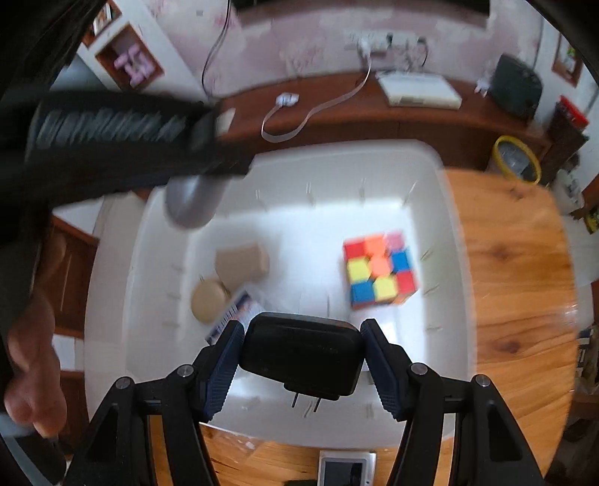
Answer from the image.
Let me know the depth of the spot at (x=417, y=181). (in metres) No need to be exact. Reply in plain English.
Measured from the camera, the spot at (x=417, y=181) is 0.20 m away.
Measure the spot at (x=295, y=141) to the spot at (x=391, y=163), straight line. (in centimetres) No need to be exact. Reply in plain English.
Straight-line distance, the spot at (x=295, y=141) to the spot at (x=391, y=163): 77 cm.
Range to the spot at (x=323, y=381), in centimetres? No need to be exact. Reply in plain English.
In camera coordinates, the spot at (x=323, y=381) has a depth of 9 cm.
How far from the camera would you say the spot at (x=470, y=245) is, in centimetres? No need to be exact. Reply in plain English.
The z-distance from the camera to the spot at (x=470, y=245) is 21 cm.
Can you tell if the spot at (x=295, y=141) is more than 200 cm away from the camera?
No.
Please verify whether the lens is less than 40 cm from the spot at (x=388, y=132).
No.
